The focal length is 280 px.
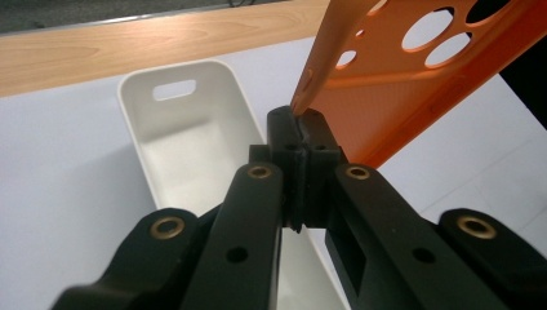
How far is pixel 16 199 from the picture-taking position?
243 mm

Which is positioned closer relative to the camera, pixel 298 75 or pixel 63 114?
pixel 63 114

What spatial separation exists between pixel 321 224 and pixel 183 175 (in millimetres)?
228

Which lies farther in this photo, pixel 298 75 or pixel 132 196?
pixel 298 75

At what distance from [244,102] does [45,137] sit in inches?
7.86

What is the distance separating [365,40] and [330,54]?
0.83 inches

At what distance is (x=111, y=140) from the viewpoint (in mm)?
287

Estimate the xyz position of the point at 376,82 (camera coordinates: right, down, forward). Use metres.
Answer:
(0.047, -0.034, 0.128)

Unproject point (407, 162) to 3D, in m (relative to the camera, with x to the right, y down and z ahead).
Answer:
(0.186, 0.010, 0.389)

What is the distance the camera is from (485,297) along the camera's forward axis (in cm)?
4.4

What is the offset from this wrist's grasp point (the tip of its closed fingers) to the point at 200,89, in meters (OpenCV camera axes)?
(-0.077, -0.060, 0.169)

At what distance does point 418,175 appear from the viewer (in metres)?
0.386

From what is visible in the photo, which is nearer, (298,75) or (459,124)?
(298,75)

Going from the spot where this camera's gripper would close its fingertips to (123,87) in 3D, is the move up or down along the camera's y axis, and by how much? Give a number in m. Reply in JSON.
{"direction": "up", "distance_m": 0.048}

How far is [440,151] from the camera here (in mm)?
415

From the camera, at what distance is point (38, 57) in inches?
12.69

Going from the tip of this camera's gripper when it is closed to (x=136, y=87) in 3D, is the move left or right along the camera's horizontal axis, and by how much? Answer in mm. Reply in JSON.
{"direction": "left", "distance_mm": 119}

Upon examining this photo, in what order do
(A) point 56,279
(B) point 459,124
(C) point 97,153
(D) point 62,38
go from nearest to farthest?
(A) point 56,279 < (C) point 97,153 < (D) point 62,38 < (B) point 459,124

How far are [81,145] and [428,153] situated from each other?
0.438 m

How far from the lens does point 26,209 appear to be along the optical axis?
0.242 meters

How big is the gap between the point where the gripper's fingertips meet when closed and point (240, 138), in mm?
184

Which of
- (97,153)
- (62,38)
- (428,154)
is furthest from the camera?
(428,154)

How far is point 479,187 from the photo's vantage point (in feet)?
1.342

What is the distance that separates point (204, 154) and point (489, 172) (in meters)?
0.426

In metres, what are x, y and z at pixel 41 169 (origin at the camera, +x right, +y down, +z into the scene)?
(-0.215, 0.014, 0.258)

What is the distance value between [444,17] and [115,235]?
699 mm

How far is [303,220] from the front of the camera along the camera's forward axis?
9.4cm
